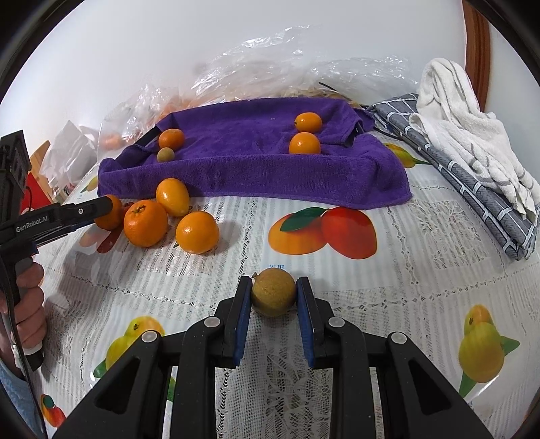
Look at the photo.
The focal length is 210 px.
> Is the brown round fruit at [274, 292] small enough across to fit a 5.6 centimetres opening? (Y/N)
Y.
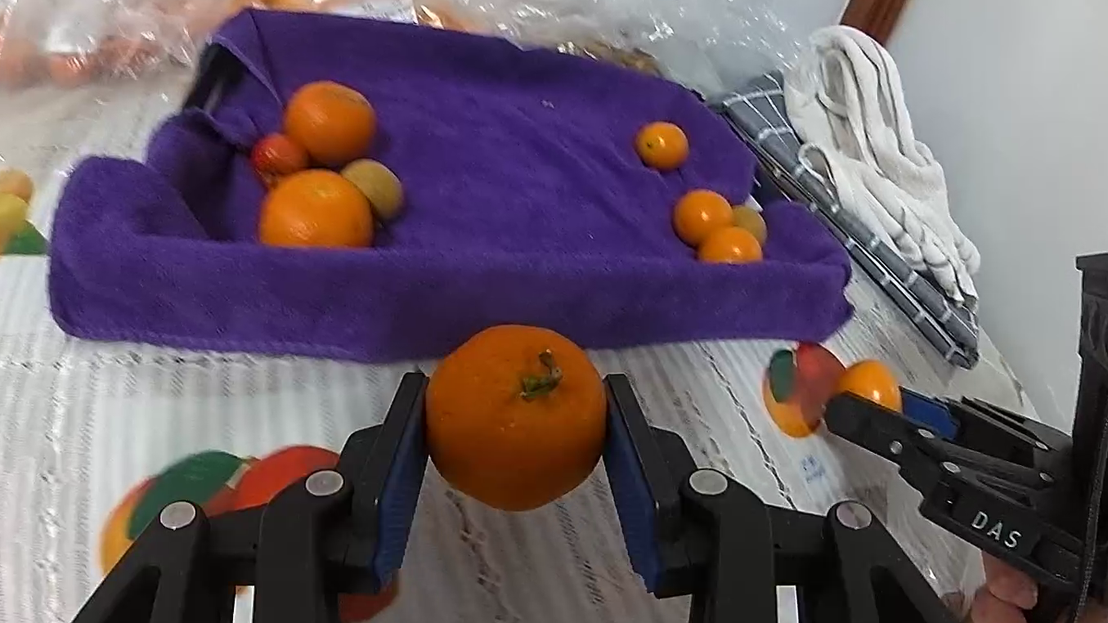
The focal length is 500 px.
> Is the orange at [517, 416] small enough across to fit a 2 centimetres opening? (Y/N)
N.
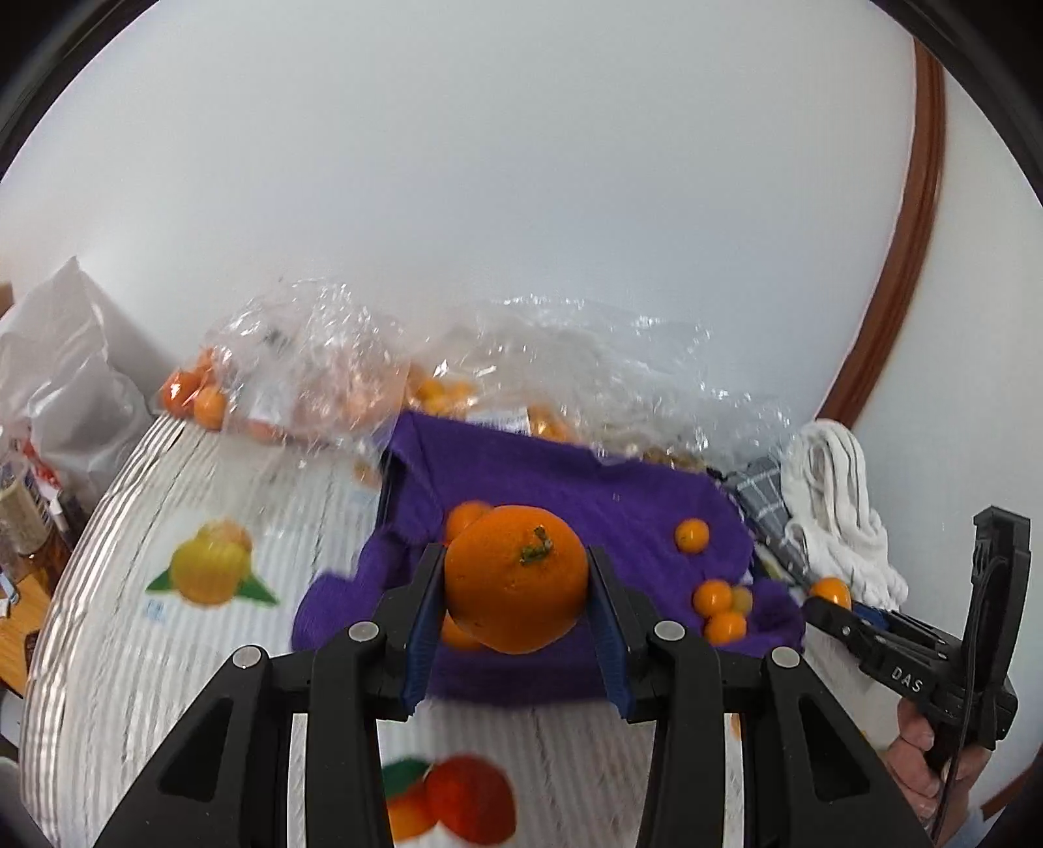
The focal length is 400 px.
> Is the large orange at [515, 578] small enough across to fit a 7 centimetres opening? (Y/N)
Y.
